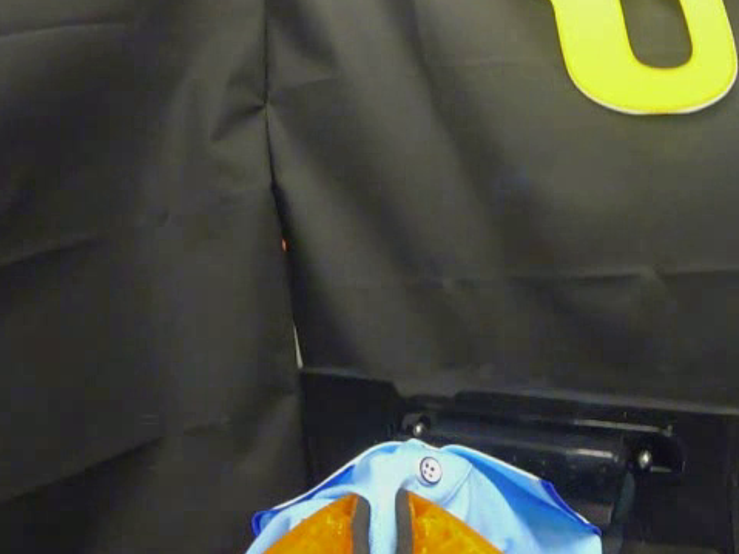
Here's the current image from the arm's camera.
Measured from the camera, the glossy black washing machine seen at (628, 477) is 10 in away.
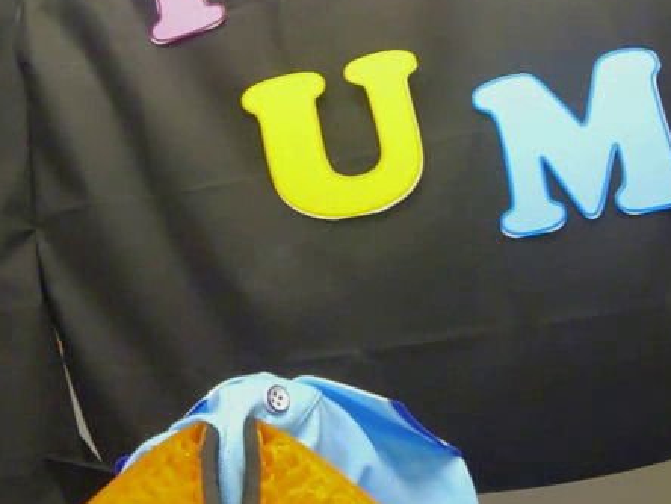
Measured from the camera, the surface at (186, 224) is 35 in away.
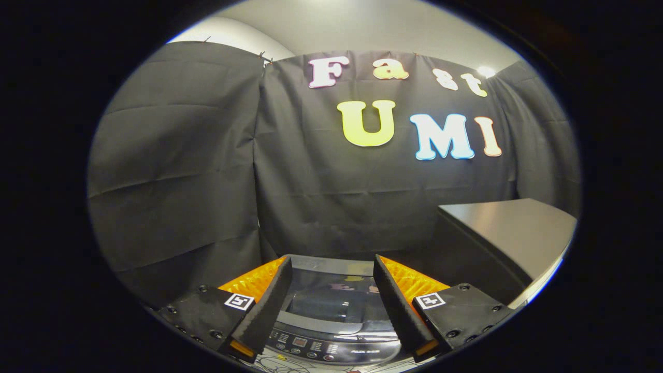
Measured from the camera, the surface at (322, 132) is 34 in away.
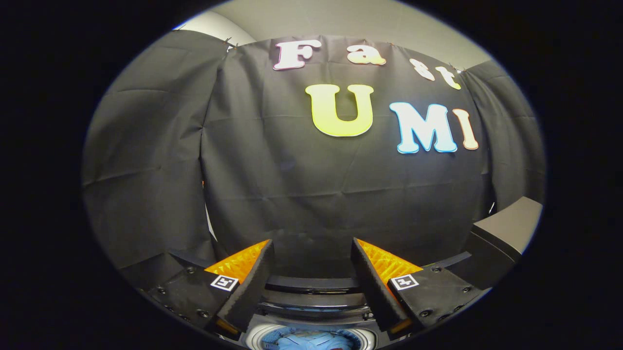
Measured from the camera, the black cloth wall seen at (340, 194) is 26 in away.
